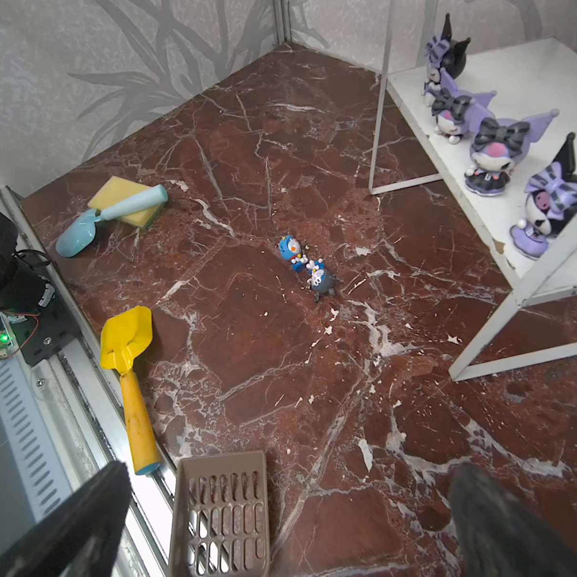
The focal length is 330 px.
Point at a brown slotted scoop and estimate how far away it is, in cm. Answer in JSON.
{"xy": [218, 544], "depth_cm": 30.0}
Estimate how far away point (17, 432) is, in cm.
37.8
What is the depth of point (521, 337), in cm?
36.6
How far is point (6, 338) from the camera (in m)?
0.446
